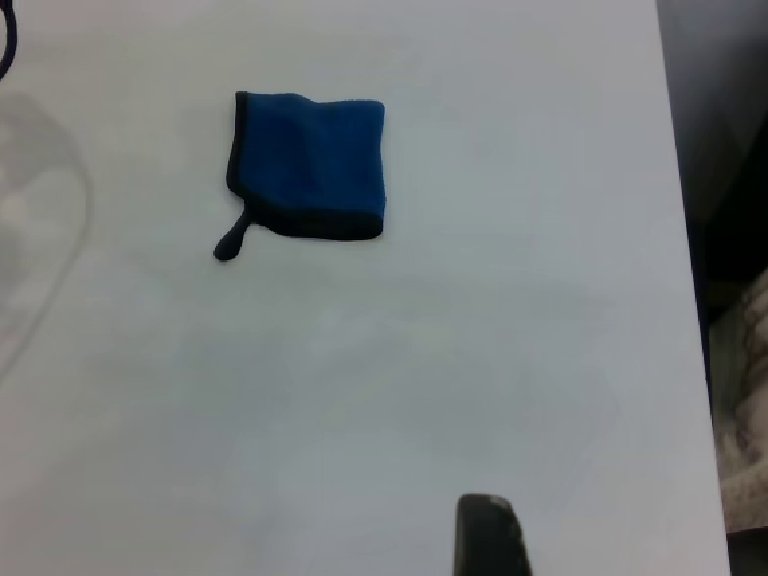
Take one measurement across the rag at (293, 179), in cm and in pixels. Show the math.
Real size ≈ 11.1 cm
Edge pixels: (226, 176), (383, 184)
Size in the image = √((383 − 226)² + (184 − 176)²) = 157 px
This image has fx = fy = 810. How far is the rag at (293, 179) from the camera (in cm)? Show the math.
Depth = focal length × real size / size in the image = 810 × 11.1 / 157 = 57.3 cm
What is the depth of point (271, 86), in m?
0.631
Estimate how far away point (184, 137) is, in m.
0.608
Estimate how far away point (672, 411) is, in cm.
50.5
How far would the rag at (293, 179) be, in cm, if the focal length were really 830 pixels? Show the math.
Depth = focal length × real size / size in the image = 830 × 11.1 / 157 = 58.7 cm
